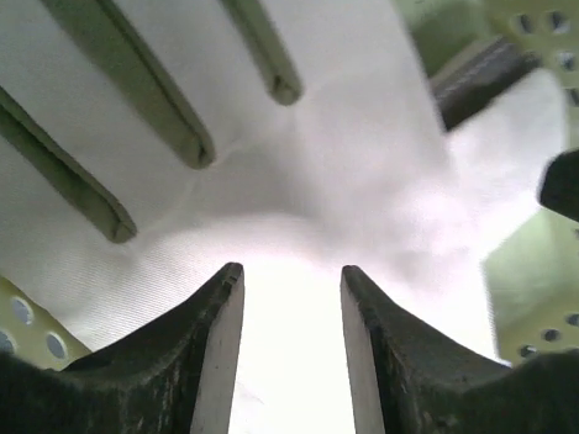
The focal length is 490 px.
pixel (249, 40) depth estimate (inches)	5.1
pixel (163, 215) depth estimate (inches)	6.0
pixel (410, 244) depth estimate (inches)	6.4
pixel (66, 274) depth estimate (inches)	5.7
